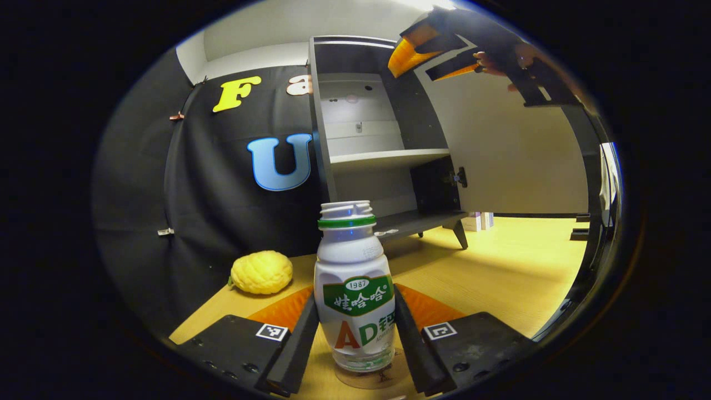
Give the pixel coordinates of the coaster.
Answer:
(366, 378)

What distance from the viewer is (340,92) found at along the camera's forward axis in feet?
2.127

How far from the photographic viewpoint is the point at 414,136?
2.021 ft

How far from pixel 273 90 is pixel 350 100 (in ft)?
1.679

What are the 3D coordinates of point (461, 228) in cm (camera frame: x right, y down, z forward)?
(32.5, 9.1, 46.6)

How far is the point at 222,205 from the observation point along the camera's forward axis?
67.7cm

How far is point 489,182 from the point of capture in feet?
1.093

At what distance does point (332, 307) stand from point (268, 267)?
35.1 centimetres

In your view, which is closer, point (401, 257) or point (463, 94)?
point (463, 94)

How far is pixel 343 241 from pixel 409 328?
0.076m

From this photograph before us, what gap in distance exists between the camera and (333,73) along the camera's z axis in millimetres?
638

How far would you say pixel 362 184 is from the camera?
26.84 inches

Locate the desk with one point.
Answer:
(499, 267)

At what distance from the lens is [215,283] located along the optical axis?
1.634ft

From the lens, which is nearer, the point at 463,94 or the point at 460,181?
the point at 463,94

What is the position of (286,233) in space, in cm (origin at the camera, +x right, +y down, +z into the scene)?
(-31.6, 16.1, 76.6)

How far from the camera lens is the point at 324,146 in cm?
35.2

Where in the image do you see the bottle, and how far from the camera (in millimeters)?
(354,289), 96 millimeters

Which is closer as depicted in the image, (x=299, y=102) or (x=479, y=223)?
(x=479, y=223)

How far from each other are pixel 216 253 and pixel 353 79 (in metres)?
1.175
